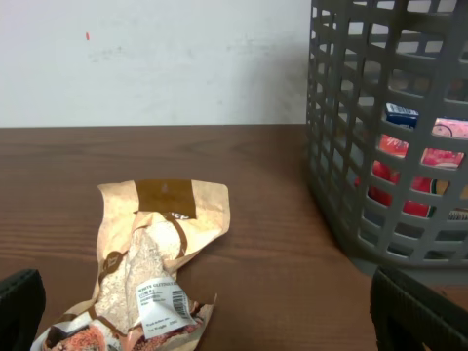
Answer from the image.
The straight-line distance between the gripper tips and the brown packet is 24 centimeters.
